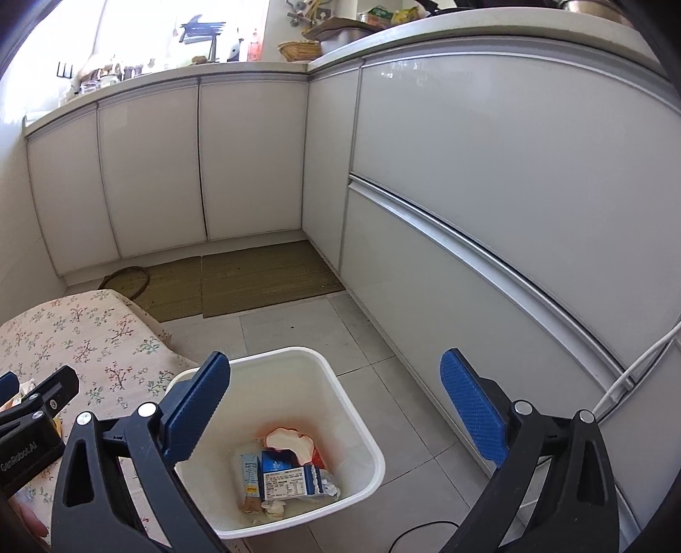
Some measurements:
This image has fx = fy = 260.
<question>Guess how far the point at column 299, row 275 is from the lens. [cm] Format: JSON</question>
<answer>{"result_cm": 96.4}</answer>
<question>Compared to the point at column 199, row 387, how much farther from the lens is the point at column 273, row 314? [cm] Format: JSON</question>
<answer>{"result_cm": 70.7}</answer>
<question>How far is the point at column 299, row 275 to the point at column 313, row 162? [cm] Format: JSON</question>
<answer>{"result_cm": 41.6}</answer>
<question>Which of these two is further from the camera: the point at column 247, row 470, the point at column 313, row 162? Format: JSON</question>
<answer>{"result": "point at column 313, row 162"}</answer>
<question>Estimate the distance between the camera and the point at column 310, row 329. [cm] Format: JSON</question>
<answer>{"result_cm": 74.9}</answer>
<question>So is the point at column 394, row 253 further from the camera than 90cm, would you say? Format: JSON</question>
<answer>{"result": false}</answer>
